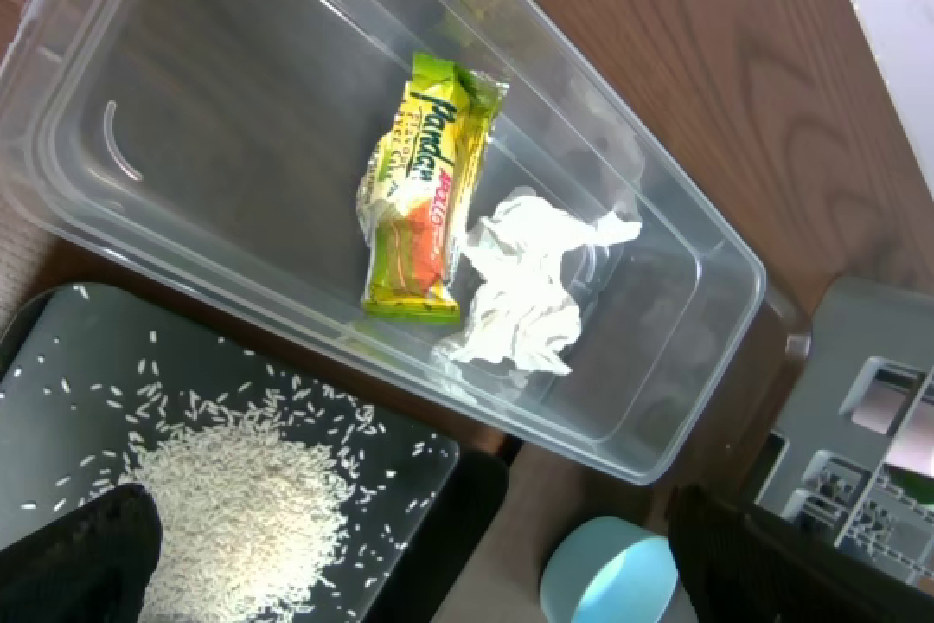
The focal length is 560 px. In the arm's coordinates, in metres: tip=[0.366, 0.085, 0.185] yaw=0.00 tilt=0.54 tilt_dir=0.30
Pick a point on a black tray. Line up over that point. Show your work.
Black tray: pixel (76, 340)
Spot straight below the gripper: (202, 279)
Error right in the image ~ -0.052 m
Error up in the image ~ -0.023 m
Image right, in the arm's axes = (cos(yaw), sin(yaw)) = (cos(0.00), sin(0.00)) = (1.000, 0.000)
Image up, in the arm's axes = (-sin(yaw), cos(yaw)) = (0.000, 1.000)
Move = error right * image right + error up * image up = -0.052 * (1.000, 0.000) + (-0.023) * (0.000, 1.000) = (-0.052, -0.023) m
Target = tip + move = (0.366, 0.085) + (-0.052, -0.023) = (0.314, 0.062) m
Length of the move = sqrt((-0.052)**2 + (-0.023)**2) = 0.057 m
Lined up to begin with (within 0.02 m)? 0.057 >= 0.02, so no
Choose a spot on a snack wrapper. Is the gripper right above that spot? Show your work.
Snack wrapper: pixel (422, 175)
Spot straight below the gripper: (202, 279)
Error right in the image ~ 0.092 m
Error up in the image ~ 0.044 m
Image right, in the arm's axes = (cos(yaw), sin(yaw)) = (cos(0.00), sin(0.00)) = (1.000, 0.000)
Image up, in the arm's axes = (-sin(yaw), cos(yaw)) = (0.000, 1.000)
Move = error right * image right + error up * image up = 0.092 * (1.000, 0.000) + 0.044 * (0.000, 1.000) = (0.092, 0.044) m
Target = tip + move = (0.366, 0.085) + (0.092, 0.044) = (0.458, 0.129) m
Length of the move = sqrt(0.092**2 + 0.044**2) = 0.102 m
Lined up (within 0.02 m)? 0.102 >= 0.02, so no
